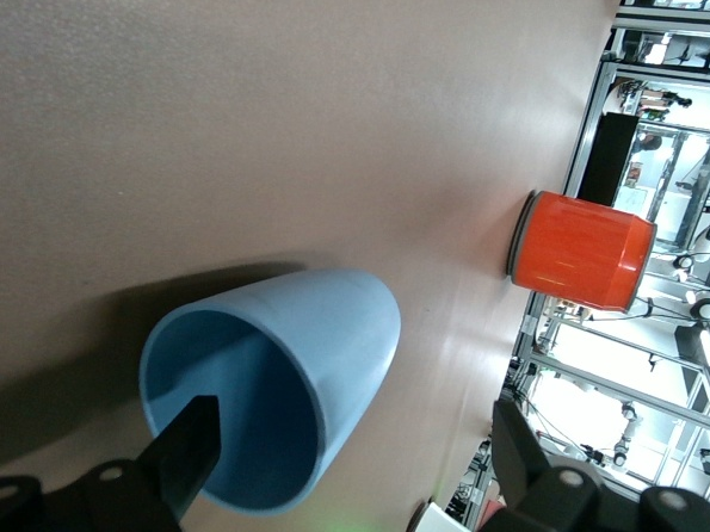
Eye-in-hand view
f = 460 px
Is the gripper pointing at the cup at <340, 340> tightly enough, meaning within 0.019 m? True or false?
False.

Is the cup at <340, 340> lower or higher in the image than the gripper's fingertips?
Higher.

